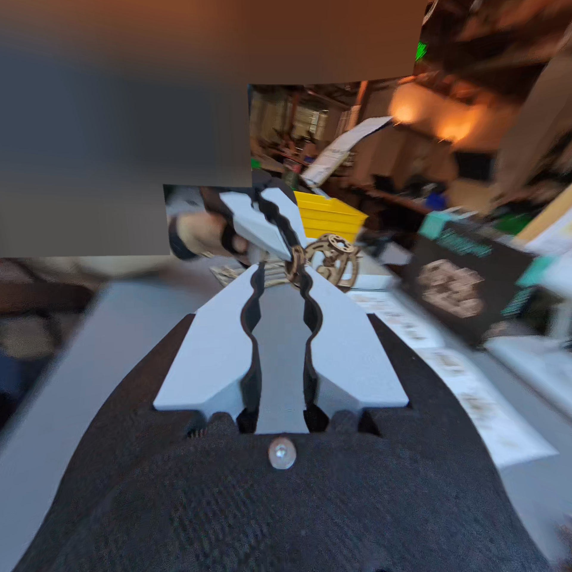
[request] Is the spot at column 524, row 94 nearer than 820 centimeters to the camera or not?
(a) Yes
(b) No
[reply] (a) Yes
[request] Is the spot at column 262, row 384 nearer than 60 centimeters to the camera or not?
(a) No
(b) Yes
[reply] (b) Yes
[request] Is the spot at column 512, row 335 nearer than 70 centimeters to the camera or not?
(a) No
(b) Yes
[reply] (b) Yes
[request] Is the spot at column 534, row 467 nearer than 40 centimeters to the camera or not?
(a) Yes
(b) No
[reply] (a) Yes
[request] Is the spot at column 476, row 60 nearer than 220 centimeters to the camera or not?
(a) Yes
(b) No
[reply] (b) No
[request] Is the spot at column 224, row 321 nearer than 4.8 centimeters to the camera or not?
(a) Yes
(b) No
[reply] (b) No
